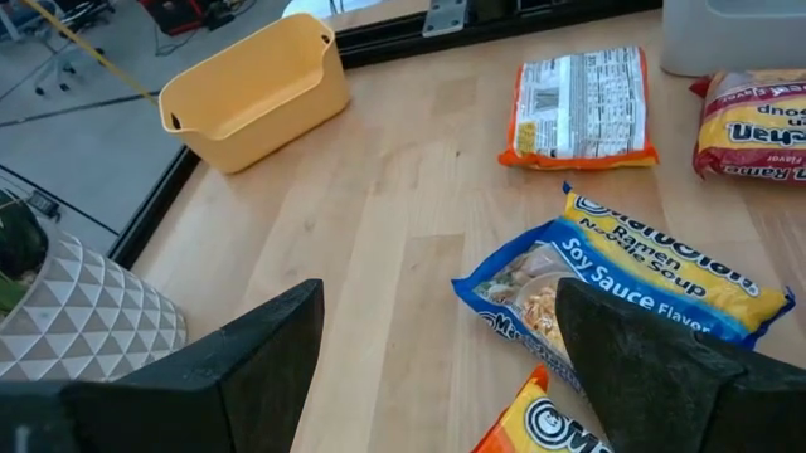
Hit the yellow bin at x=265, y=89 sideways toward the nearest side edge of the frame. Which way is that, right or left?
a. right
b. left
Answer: b
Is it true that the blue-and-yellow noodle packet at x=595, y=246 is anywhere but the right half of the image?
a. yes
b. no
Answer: b
